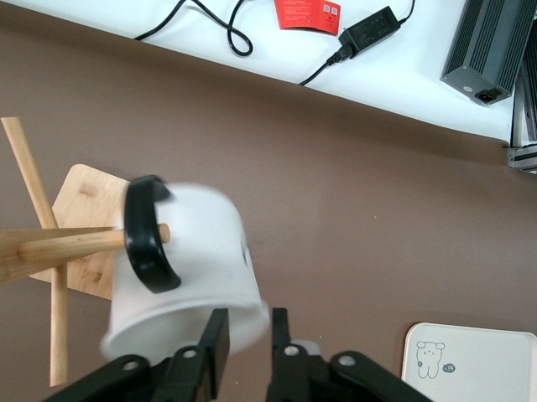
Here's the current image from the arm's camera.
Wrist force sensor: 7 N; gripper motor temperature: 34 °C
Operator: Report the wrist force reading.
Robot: 7 N
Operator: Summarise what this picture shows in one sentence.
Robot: A robot gripper is close to a white mug with a black handle, which is hanging on a wooden rack above a brown surface.
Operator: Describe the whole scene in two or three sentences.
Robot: A white mug with a black handle hangs from a wooden peg rack on the left, with black gripper fingers reaching in from the bottom edge. A white rounded object with a small bear drawing lies at the lower right of the brown surface. Along the top is a white surface with black cables, a power adapter, a red item and a grey metal box.
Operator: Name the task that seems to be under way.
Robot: Hanging a mug on a rack or taking it off
Operator: What up/down adjustment of the end effector, in its own frame, centers it on the peg near column 75, row 245? Use mm. Count down as positive.
Robot: -43
